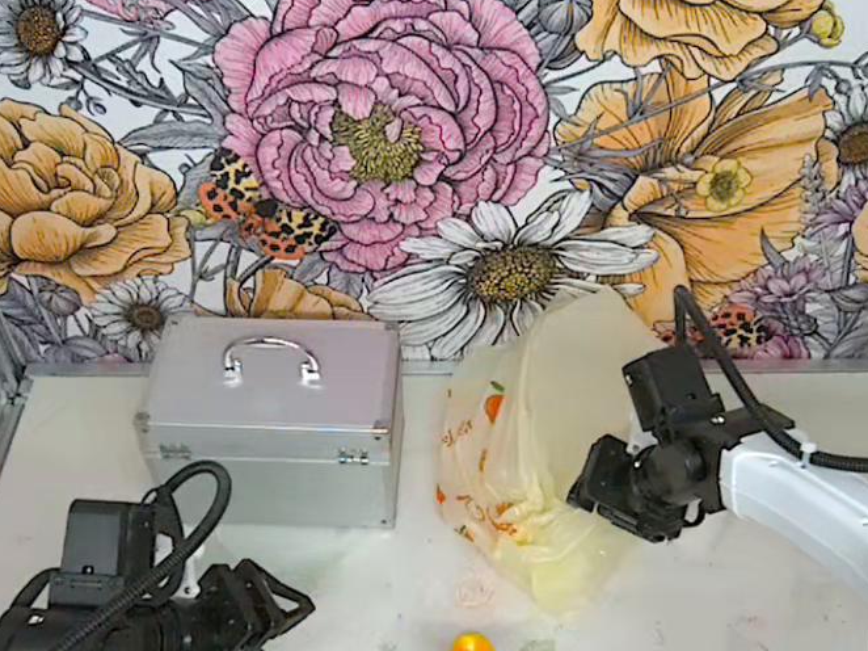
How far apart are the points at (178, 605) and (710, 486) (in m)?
0.406
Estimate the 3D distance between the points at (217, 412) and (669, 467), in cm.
46.3
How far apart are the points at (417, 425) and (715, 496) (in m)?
0.497
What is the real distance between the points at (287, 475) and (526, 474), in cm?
27.2
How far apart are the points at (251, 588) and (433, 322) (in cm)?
57.1
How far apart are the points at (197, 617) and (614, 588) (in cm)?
47.3
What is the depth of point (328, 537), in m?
1.063
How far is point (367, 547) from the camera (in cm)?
108.4
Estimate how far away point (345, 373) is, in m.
1.022
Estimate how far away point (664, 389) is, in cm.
81.4
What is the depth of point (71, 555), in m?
0.659
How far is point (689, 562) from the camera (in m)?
1.057
